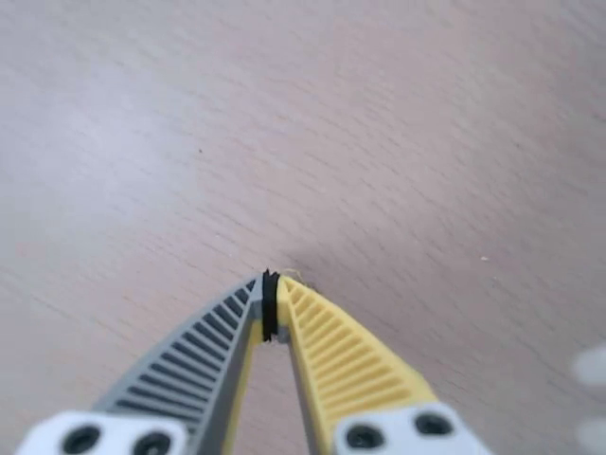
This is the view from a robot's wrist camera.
Input: Say the depth of the surface at <237, 69>.
Output: 11.7 centimeters
Input: Tell me how far into the scene the surface at <346, 24> sits, measured from the camera.
Output: 11.3 centimeters
Input: Need depth of the surface at <311, 237> from the camera.
Output: 12.9 centimeters
